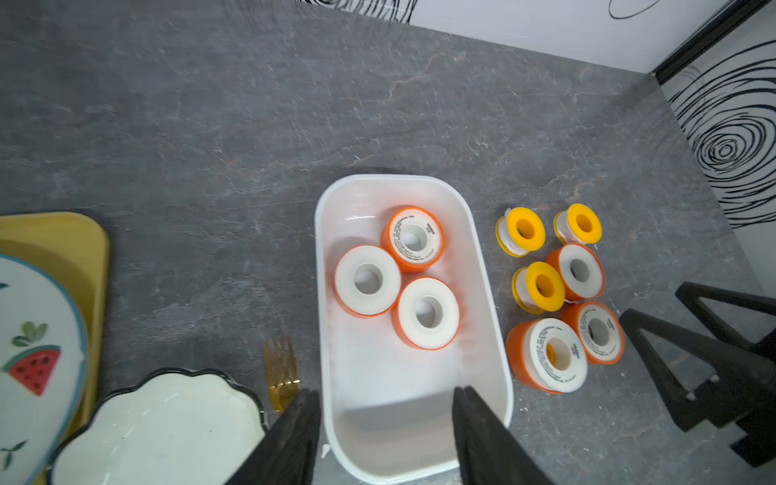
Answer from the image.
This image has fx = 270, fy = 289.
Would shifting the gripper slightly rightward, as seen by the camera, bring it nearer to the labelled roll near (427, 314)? yes
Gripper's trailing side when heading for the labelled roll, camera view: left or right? left
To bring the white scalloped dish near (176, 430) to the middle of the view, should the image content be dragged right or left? right
